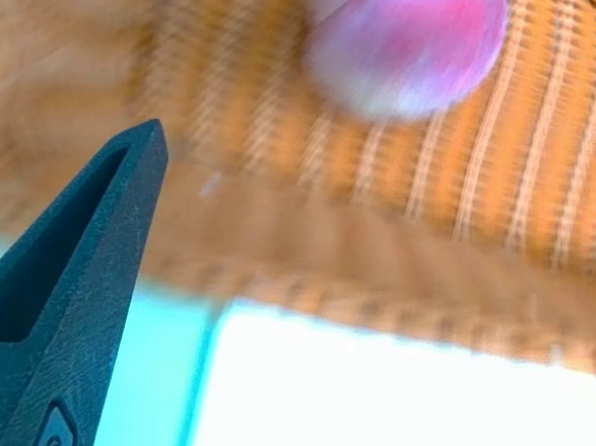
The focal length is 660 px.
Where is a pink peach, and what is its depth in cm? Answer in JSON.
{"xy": [405, 13], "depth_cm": 21.9}
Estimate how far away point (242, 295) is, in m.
0.19
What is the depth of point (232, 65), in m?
0.28
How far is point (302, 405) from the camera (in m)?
0.28
